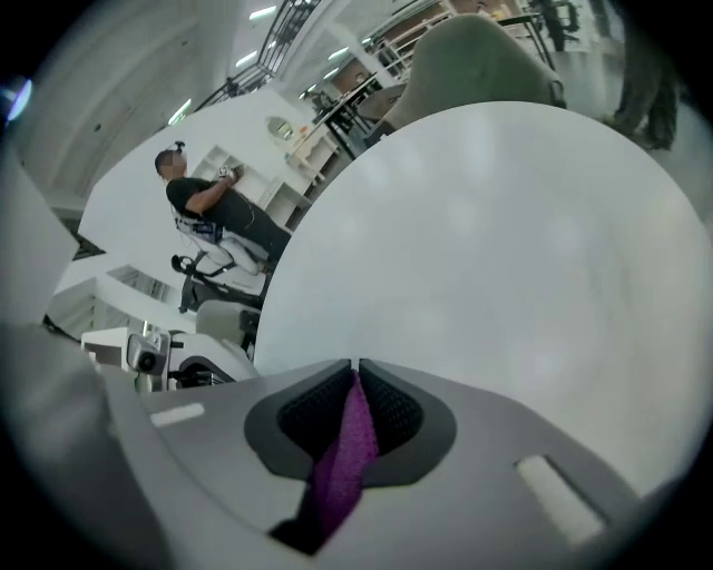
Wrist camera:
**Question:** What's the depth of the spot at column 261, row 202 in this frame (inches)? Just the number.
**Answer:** 86.8

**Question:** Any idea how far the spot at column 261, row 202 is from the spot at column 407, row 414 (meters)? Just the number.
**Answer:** 2.881

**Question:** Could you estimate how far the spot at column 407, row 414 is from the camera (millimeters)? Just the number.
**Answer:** 63

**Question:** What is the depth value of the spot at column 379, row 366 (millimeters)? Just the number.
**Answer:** 93

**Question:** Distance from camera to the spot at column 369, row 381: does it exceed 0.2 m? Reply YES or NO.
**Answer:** NO.

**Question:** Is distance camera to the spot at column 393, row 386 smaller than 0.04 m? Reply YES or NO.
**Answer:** NO.

